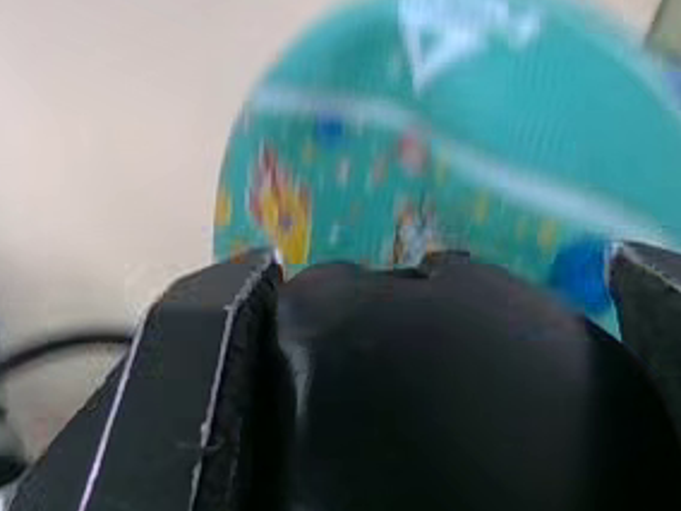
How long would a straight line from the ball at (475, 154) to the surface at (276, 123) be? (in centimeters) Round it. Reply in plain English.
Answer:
The real-world distance between the ball at (475, 154) and the surface at (276, 123) is approximately 6 cm.
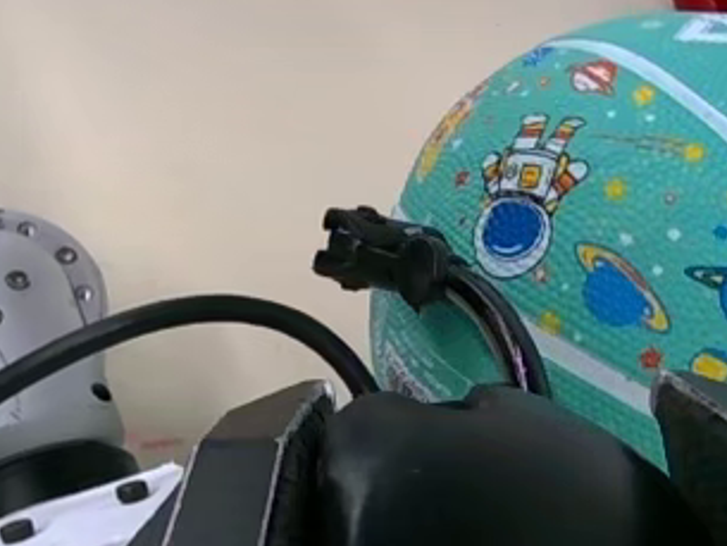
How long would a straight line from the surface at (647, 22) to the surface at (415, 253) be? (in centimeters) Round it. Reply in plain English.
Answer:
The real-world distance between the surface at (647, 22) and the surface at (415, 253) is approximately 10 cm.
